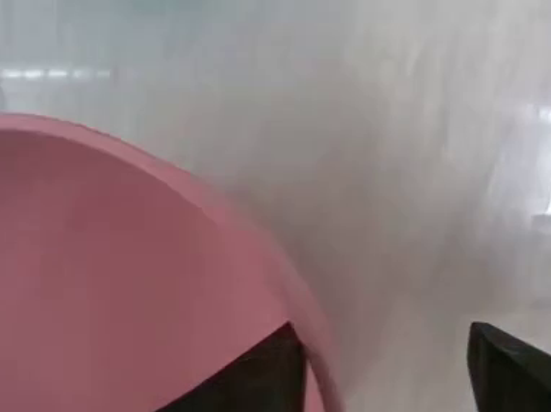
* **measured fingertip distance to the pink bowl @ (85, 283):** 9.7 cm
